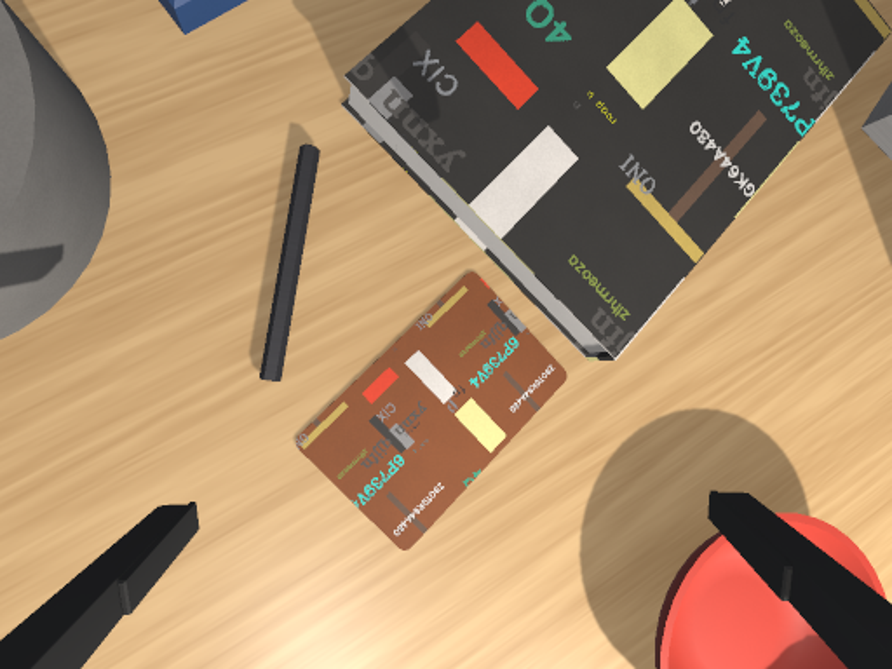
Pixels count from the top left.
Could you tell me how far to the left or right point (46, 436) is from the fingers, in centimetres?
left by 12.1
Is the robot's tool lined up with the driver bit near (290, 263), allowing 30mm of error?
no
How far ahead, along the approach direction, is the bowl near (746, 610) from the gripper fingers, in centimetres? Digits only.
7.8
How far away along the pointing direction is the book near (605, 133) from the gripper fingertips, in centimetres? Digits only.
9.3
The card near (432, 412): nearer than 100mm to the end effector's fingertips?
yes
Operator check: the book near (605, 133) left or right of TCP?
right
